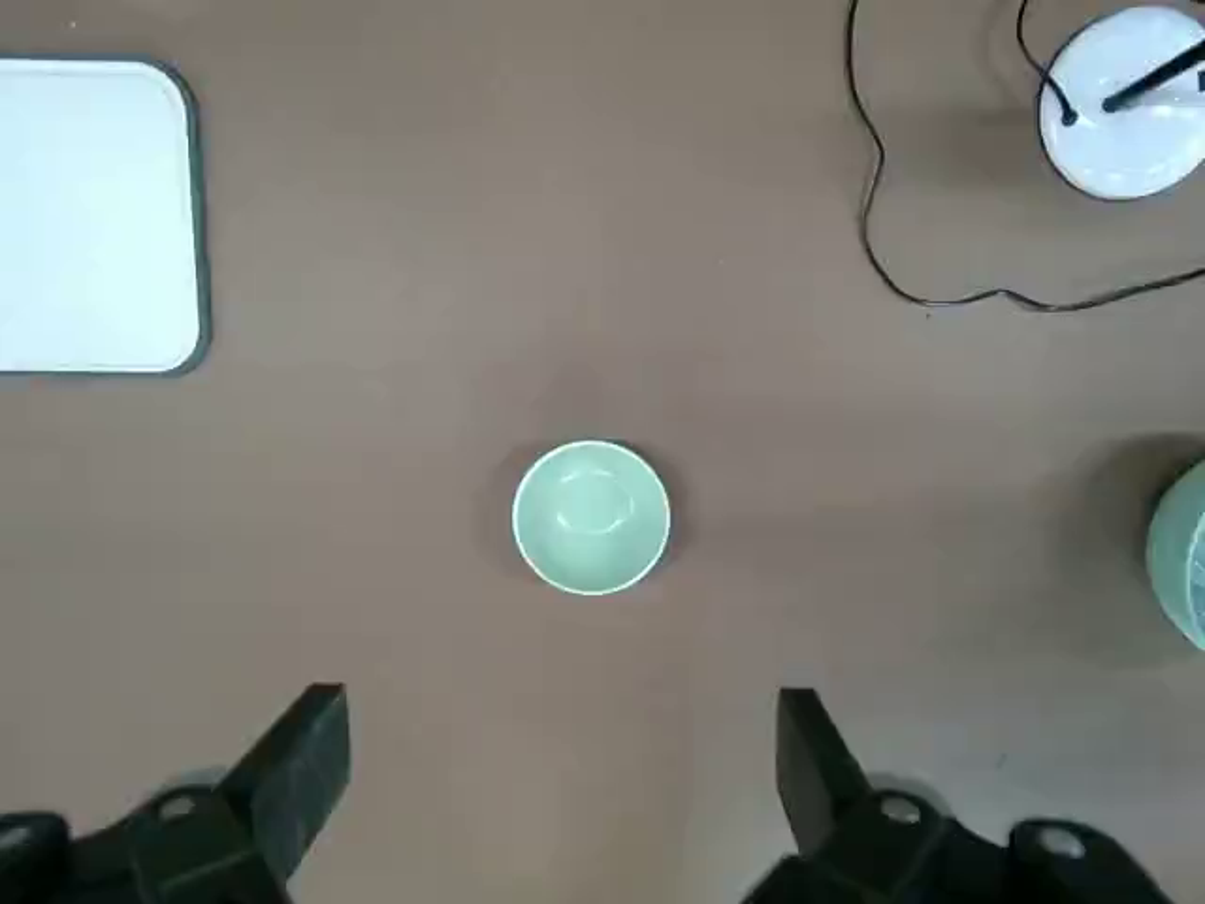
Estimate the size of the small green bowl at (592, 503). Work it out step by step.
Physical span ≈ 12.4 cm
Edge pixels: (513, 517), (669, 517)
Span in the image = 669 - 513 = 156 px
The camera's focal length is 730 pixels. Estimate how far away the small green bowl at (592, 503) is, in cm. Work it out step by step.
Depth = focal length × physical span / span in the image = 730 × 12.4 / 156 = 58.0 cm
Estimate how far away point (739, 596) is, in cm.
62.4
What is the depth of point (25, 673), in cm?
63.5
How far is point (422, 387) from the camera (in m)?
0.603
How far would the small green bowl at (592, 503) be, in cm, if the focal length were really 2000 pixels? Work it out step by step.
Depth = focal length × physical span / span in the image = 2000 × 12.4 / 156 = 159.0 cm
